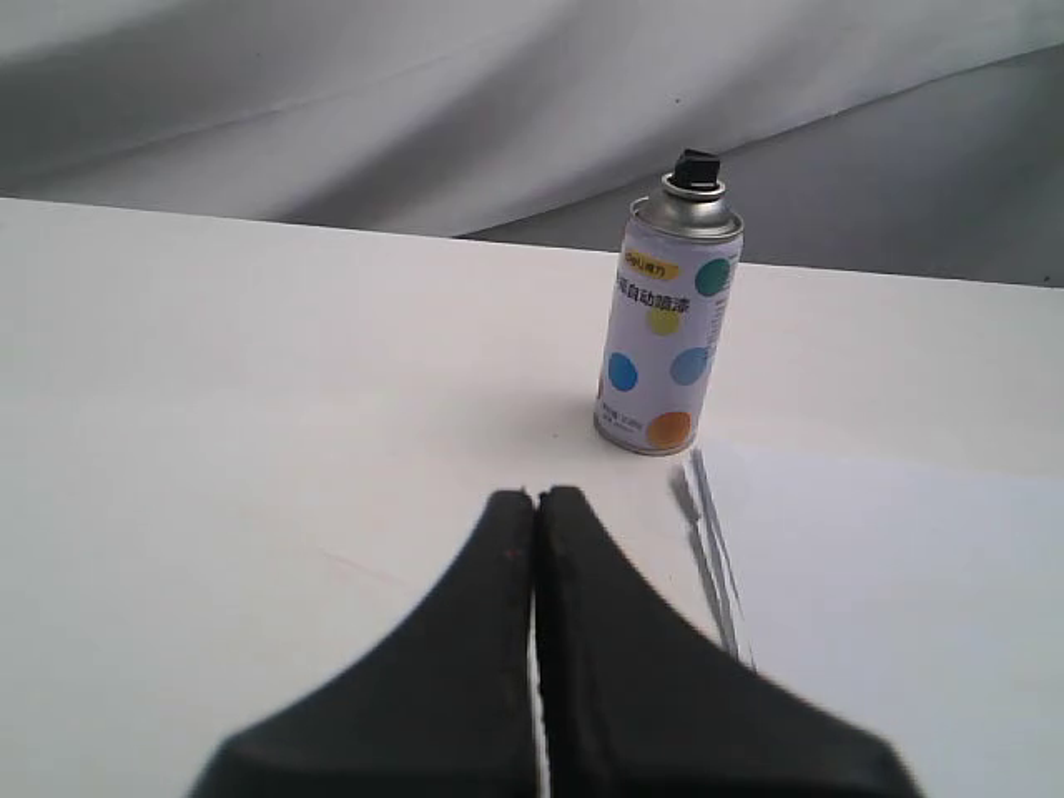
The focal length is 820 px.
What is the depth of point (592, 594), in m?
0.088
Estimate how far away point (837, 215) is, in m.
0.984
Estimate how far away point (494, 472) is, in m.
0.429
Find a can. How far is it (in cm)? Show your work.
Pixel: (669, 318)
Edges: (631, 451), (705, 153)
Size in pixels = √((705 - 631)² + (451 - 153)²) = 307 px
Real size ≈ 16.3 cm
Distance from the camera = focal length · real size / size in pixels = 820 · 16.3 / 307 = 43.5 cm
